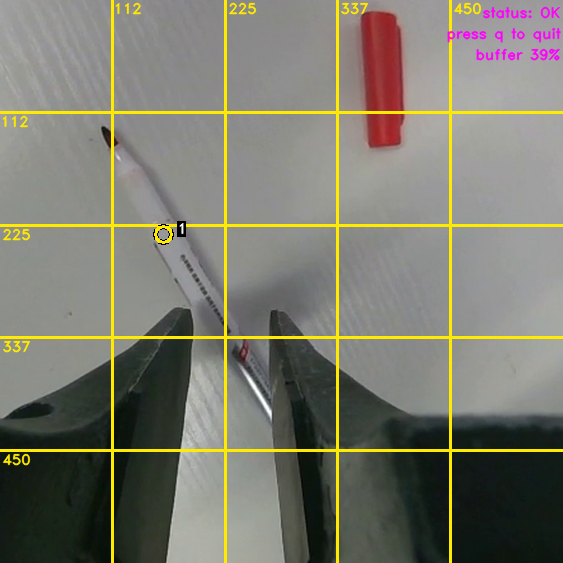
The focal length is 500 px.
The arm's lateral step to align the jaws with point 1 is 30 mm to the left.
